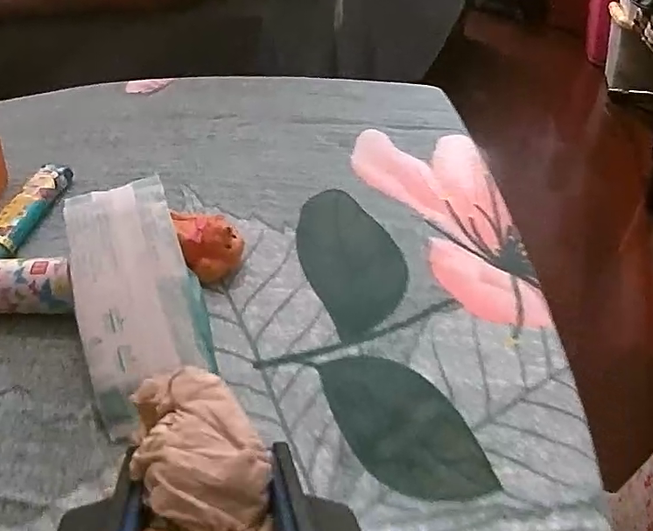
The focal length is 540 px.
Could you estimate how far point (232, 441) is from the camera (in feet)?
0.324

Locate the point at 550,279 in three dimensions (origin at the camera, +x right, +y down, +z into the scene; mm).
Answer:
(467, 17, 1050)

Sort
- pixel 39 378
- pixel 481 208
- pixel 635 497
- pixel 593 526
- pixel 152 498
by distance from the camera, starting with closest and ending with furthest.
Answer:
pixel 152 498 < pixel 593 526 < pixel 39 378 < pixel 481 208 < pixel 635 497

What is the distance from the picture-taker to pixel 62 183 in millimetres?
260

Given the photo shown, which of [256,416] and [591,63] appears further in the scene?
[591,63]

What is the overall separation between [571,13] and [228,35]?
95.38 inches

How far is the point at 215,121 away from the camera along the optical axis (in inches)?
12.71

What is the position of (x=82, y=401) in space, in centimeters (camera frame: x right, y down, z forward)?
(-8.4, 4.7, 17.0)

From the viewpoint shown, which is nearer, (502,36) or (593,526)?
(593,526)

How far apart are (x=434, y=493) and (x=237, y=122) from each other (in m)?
0.246

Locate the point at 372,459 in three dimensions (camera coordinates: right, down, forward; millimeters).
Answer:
(16, 61, 165)

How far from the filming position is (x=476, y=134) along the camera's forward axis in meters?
1.447

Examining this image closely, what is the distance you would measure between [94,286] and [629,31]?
2046 mm

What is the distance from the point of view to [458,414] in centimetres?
18.1

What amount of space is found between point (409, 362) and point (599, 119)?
5.936ft

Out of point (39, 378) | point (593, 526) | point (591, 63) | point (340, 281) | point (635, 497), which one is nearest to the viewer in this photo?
point (593, 526)

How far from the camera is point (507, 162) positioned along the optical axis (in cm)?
135.9

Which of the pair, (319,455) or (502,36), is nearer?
(319,455)

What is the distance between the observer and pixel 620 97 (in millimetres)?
1747

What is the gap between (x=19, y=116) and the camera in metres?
0.334

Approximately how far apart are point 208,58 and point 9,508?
1.614ft

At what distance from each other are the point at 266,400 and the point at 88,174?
177mm

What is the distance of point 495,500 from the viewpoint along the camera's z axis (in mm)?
157
